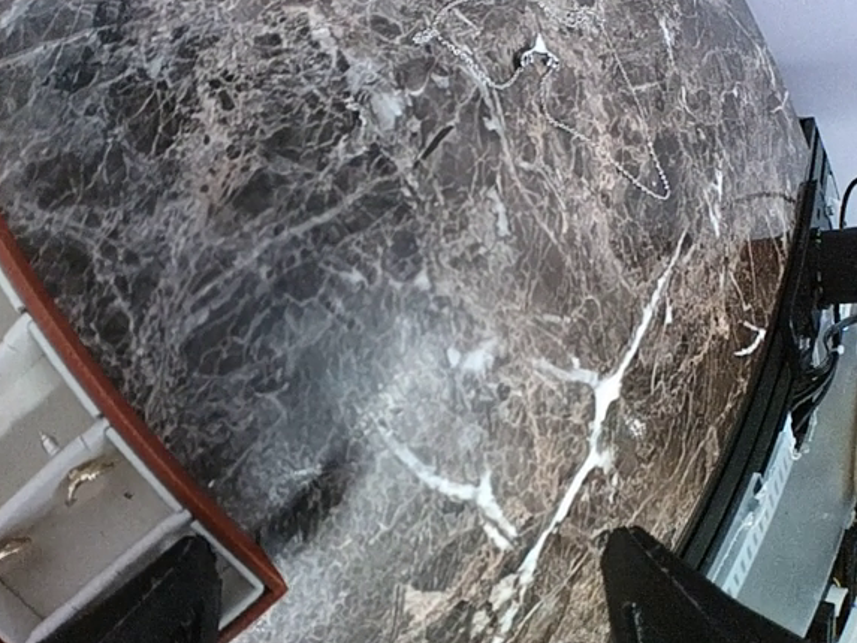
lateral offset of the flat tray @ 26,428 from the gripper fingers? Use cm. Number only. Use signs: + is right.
-8.7
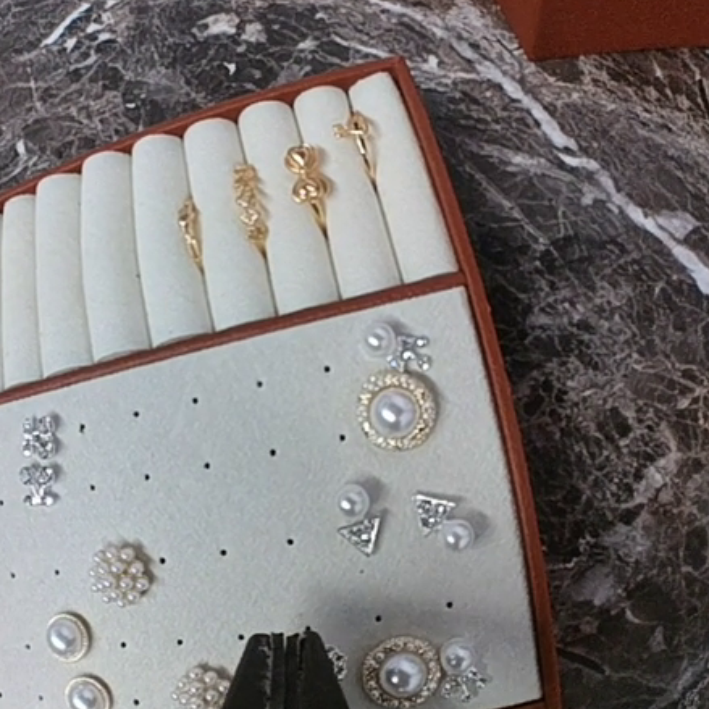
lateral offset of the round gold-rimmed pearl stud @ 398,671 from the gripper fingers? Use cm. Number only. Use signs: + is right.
2.2
